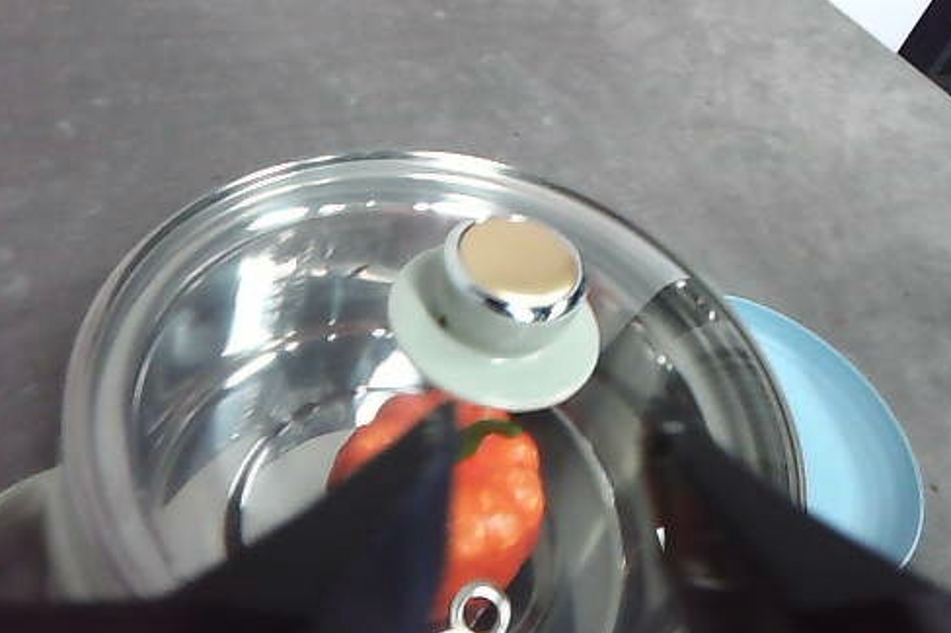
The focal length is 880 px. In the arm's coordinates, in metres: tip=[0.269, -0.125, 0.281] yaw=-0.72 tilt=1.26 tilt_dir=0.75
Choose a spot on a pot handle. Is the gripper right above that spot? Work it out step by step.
Pot handle: pixel (20, 503)
Spot straight below the gripper: below the picture
Error right in the picture: about -0.111 m
Error up in the picture: about 0.064 m
Picture right, in the arm's axes = (cos(yaw), sin(yaw)) = (cos(-0.72), sin(-0.72)) = (0.752, -0.659)
Picture up, in the arm's axes = (-sin(yaw), cos(yaw)) = (0.659, 0.752)
Move = error right * picture right + error up * picture up = -0.111 * (0.752, -0.659) + 0.064 * (0.659, 0.752) = (-0.041, 0.121) m
Goal = tip + move = (0.269, -0.125) + (-0.041, 0.121) = (0.228, -0.004) m
Distance to move = sqrt((-0.041)^2 + 0.121^2) = 0.128 m
Lined up (within 0.02 m)? 0.128 >= 0.02, so no
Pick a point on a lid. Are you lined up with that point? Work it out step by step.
Lid: pixel (236, 347)
Spot straight below the gripper: below the picture
Error right in the picture: about -0.075 m
Error up in the picture: about 0.159 m
Picture right, in the arm's axes = (cos(yaw), sin(yaw)) = (cos(-0.72), sin(-0.72)) = (0.752, -0.659)
Picture up, in the arm's axes = (-sin(yaw), cos(yaw)) = (0.659, 0.752)
Move = error right * picture right + error up * picture up = -0.075 * (0.752, -0.659) + 0.159 * (0.659, 0.752) = (0.048, 0.169) m
Goal = tip + move = (0.269, -0.125) + (0.048, 0.169) = (0.317, 0.044) m
Distance to move = sqrt(0.048^2 + 0.169^2) = 0.176 m
Lined up (within 0.02 m)? 0.176 >= 0.02, so no
